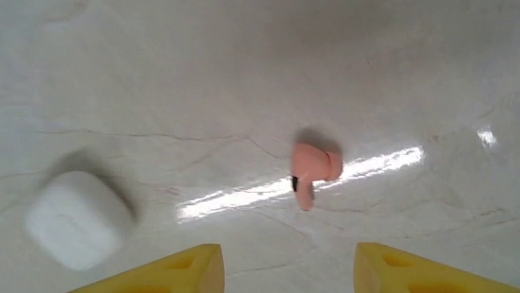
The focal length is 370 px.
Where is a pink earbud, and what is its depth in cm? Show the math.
Pixel: (314, 163)
Endpoints: (293, 177), (338, 177)
Size in the image = 338 - 293 = 45 px
True size ~ 1.9 cm
Depth = focal length * true size / size in the image = 370 * 1.9 / 45 = 15.6 cm
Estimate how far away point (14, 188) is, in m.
0.192
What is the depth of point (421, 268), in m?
0.074
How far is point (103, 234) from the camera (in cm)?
17.0
